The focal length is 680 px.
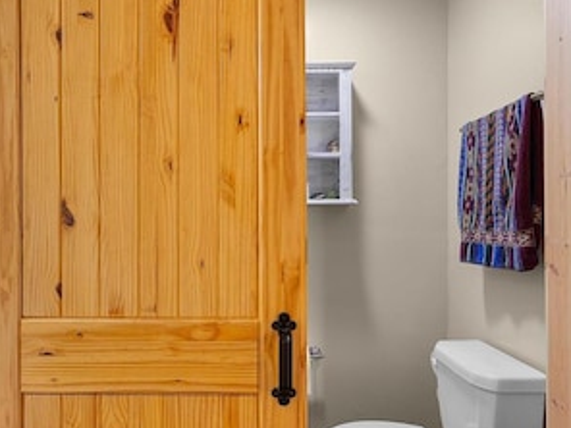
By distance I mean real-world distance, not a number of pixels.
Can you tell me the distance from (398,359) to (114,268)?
2049mm

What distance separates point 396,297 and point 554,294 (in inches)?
60.1

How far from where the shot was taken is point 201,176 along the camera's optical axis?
158 centimetres

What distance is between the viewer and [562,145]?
1.77m

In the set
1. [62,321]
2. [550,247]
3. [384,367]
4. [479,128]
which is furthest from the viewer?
[384,367]

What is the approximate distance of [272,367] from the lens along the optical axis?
1564 mm

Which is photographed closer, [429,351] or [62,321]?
[62,321]

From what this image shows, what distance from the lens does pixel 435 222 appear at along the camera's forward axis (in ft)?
10.9

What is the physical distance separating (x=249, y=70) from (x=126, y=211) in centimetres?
44

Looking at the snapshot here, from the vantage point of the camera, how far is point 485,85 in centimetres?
284

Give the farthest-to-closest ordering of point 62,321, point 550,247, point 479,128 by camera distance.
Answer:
point 479,128 > point 550,247 > point 62,321

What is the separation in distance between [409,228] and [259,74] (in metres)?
1.88

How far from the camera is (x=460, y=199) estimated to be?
2.91 metres

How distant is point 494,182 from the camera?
2469mm

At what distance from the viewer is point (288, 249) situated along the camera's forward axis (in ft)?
5.17

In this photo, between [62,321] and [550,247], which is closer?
[62,321]

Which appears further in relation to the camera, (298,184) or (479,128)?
(479,128)

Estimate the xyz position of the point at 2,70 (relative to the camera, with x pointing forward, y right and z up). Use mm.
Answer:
(1545, -655, 332)

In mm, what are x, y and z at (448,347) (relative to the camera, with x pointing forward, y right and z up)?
(2654, 622, -518)

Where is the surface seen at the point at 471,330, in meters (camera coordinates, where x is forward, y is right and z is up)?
(2.96, 0.79, -0.50)

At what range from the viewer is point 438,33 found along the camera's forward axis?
335 cm

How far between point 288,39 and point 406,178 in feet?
5.99

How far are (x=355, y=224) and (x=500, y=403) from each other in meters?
1.24
